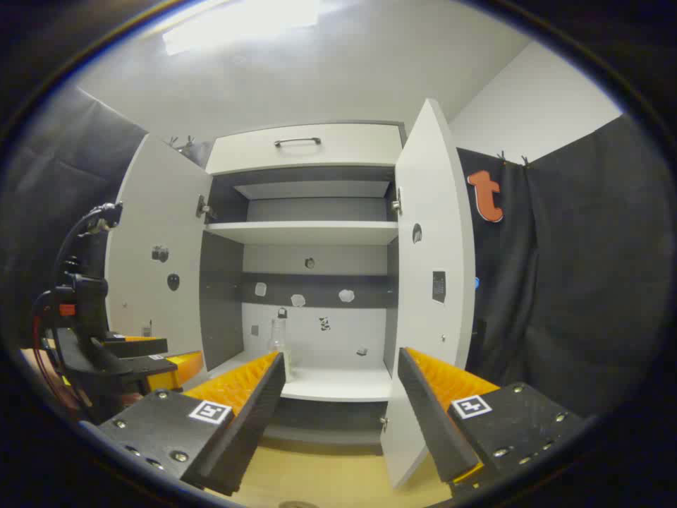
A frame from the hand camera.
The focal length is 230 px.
[request] Estimate, in the real 3D scene, the distance from the point at (153, 190) to the point at (381, 204).
[reply] About 68.8 cm.
[request] I need to know which is nearer the camera, the point at (381, 204) or the point at (369, 185).
[reply] The point at (369, 185).
[request] Find the real distance, not the image one, between the point at (268, 252) and the point at (369, 185).
[reply] About 42.2 cm.
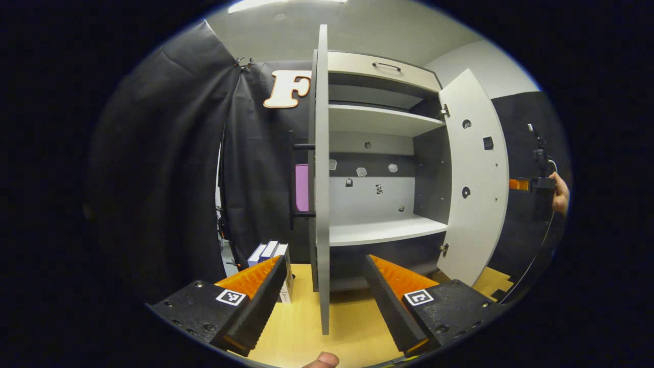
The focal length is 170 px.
[request] Estimate, in the real 3D scene, the distance from the point at (426, 140) to the grey cabinet near (381, 120).
[reply] About 25.7 cm.
[request] I need to know which is nearer the camera, the point at (407, 170) or the grey cabinet near (381, 120).
[reply] The grey cabinet near (381, 120).
[request] Find the real distance, not the image one, between the point at (367, 202) and the point at (435, 291).
[reply] About 65.0 cm.
